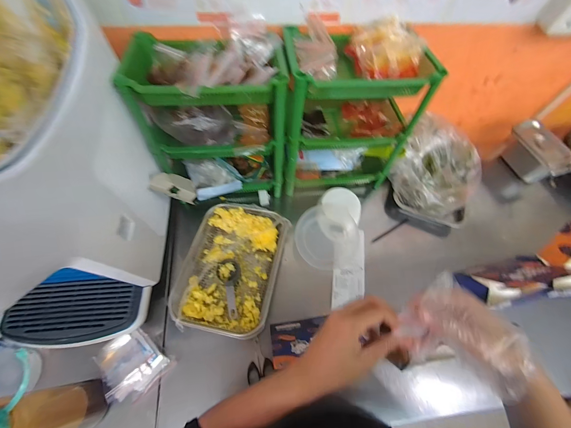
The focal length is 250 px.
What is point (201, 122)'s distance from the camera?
515 mm

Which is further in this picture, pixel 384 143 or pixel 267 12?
pixel 384 143

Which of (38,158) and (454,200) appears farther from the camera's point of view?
(454,200)

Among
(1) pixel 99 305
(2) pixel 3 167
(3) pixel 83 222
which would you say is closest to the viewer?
(2) pixel 3 167

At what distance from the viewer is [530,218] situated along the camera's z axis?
848 millimetres

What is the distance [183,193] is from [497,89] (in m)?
0.929

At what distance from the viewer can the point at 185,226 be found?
2.347 ft

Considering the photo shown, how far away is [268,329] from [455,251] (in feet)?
1.856

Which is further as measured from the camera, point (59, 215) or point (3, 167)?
point (59, 215)

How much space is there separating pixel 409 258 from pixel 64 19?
813 millimetres

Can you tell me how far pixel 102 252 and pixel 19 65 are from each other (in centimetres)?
24.1

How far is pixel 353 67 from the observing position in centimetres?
54.0

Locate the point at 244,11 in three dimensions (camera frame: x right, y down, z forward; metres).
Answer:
(-0.080, -0.398, 0.484)

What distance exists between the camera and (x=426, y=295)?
266 mm

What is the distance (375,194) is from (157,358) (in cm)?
71.5

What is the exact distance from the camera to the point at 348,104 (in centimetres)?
67.1

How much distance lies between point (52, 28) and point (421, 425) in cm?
83.7

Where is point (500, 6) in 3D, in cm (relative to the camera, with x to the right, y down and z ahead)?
(46.7, -45.0, 53.5)

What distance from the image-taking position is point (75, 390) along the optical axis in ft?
1.419

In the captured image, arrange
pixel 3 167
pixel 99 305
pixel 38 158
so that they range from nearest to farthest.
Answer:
1. pixel 3 167
2. pixel 38 158
3. pixel 99 305

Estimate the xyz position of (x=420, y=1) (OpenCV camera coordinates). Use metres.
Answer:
(0.281, -0.441, 0.510)

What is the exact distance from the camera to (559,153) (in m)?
0.709

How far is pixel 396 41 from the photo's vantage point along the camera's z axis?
477 millimetres
